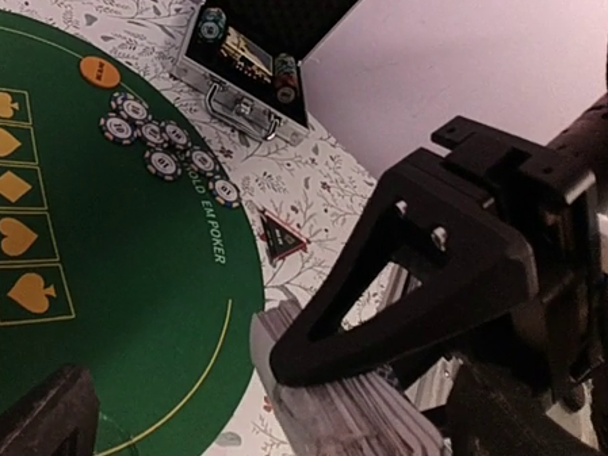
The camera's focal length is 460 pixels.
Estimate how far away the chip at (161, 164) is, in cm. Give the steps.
True size ≈ 3.9 cm
Endpoints: (145, 156), (180, 173)
Apparent size = √((180 − 145)² + (173 − 156)²) = 39 px
Distance = focal length × true size ÷ apparent size = 460 × 3.9 ÷ 39 = 46.0 cm
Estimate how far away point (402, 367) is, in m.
0.133
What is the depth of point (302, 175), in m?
0.609
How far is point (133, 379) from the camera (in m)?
0.278
